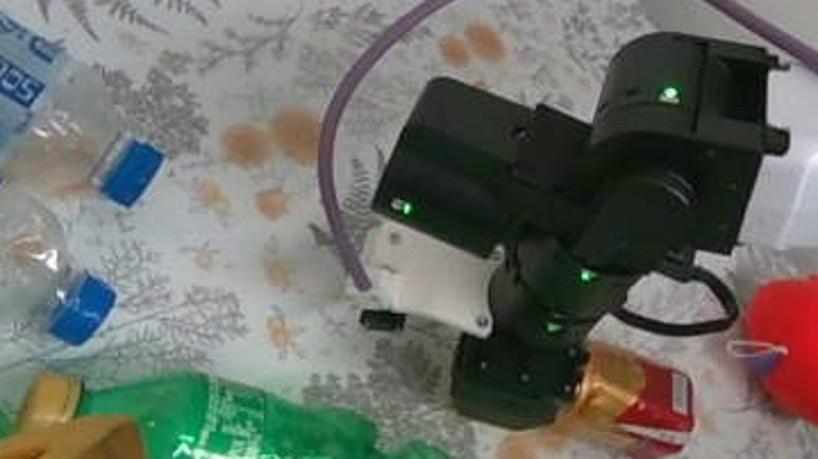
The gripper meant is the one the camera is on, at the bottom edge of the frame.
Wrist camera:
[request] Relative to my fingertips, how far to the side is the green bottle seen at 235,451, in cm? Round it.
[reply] left by 11
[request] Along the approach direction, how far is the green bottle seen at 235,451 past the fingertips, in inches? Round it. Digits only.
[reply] 8
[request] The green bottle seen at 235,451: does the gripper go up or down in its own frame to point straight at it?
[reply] down
